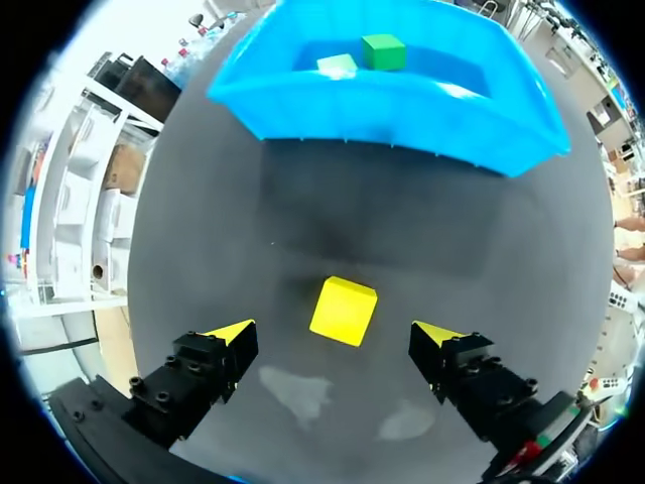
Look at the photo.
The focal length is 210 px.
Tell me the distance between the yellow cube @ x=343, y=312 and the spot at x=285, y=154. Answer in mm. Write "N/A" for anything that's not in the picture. The yellow cube @ x=343, y=312 and the spot at x=285, y=154 are 126 millimeters apart.
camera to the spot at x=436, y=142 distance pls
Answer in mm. The range from the camera to the spot at x=436, y=142 is 118 millimeters.
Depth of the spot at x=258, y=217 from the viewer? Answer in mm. In camera coordinates, the spot at x=258, y=217 has a depth of 155 millimeters.
